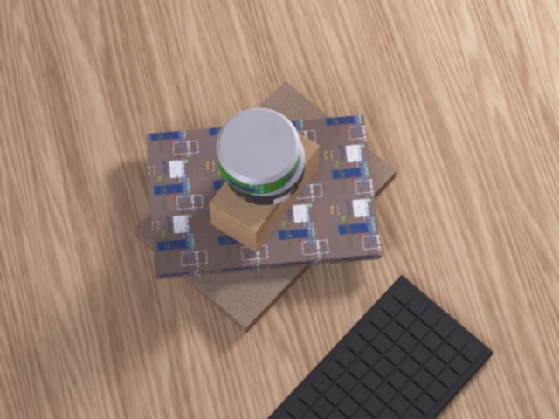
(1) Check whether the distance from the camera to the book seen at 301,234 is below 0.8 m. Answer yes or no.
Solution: no
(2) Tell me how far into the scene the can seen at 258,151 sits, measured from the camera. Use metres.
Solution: 1.37 m
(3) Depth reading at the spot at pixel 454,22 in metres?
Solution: 1.61 m
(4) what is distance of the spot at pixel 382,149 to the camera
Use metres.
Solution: 1.55 m
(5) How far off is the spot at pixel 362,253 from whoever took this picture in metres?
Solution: 1.47 m
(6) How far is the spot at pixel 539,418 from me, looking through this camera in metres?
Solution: 1.43 m
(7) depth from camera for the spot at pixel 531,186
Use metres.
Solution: 1.53 m
